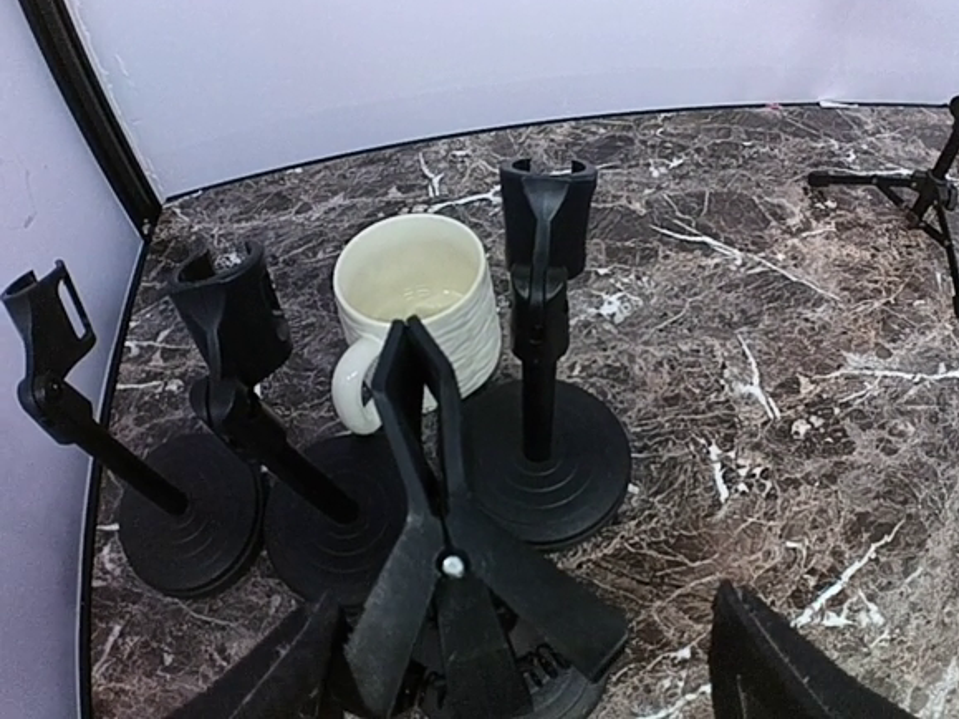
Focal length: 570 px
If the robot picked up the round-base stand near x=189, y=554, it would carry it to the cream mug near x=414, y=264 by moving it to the right in the frame.
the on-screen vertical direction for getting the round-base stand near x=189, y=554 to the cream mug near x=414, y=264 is up
